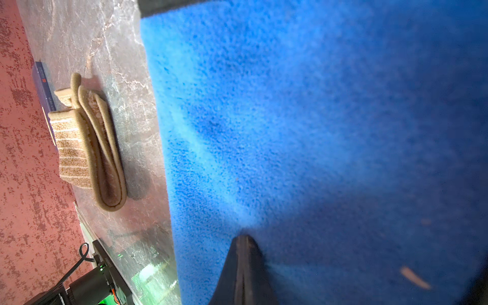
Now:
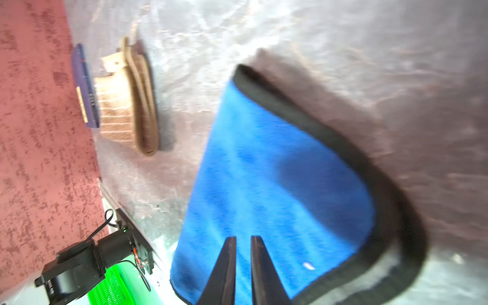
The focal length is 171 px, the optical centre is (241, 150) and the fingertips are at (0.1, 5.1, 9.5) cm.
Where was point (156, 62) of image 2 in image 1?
[115, 106]
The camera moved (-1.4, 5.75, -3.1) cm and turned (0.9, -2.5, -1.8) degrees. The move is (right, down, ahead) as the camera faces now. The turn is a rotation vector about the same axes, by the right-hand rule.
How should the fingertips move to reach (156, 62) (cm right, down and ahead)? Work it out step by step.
In image 1: (115, 106)
Lens distortion: small, but non-square pixels can throw off triangulation
Depth by eye ~ 20.9 cm
Right of the camera ~ -10.4 cm
Down from the camera ~ -9.9 cm
From the fingertips = (right, down, depth) - fingertips = (-10.4, -9.9, 20.9) - (0.1, 5.1, 9.5) = (-10.5, -15.0, 11.4) cm
Between the fingers? no
